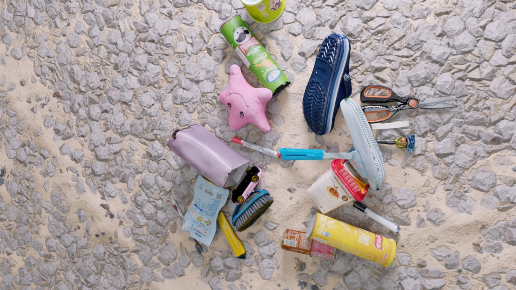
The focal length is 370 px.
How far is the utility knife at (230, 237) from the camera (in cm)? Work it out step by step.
Edge pixels: (219, 213), (244, 258)
Real size parallel to the image plane ≈ 15.3 cm
Size in the image = √((244 - 219)² + (258 - 213)²) = 51 px
Distance from the camera = focal length · real size / size in the image = 370 · 15.3 / 51 = 111.0 cm
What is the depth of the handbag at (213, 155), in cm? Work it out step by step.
Edge pixels: (174, 131), (240, 179)
Real size parallel to the image plane ≈ 22.5 cm
Size in the image = √((240 - 174)² + (179 - 131)²) = 82 px
Distance from the camera = focal length · real size / size in the image = 370 · 22.5 / 82 = 101.5 cm
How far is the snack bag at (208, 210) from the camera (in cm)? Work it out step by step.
Edge pixels: (213, 184), (195, 239)
Real size parallel to the image plane ≈ 16.7 cm
Size in the image = √((213 - 195)² + (239 - 184)²) = 58 px
Distance from the camera = focal length · real size / size in the image = 370 · 16.7 / 58 = 106.5 cm
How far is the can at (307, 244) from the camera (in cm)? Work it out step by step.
Edge pixels: (281, 238), (335, 250)
Real size parallel to the image plane ≈ 14.9 cm
Size in the image = √((335 - 281)² + (250 - 238)²) = 55 px
Distance from the camera = focal length · real size / size in the image = 370 · 14.9 / 55 = 100.2 cm
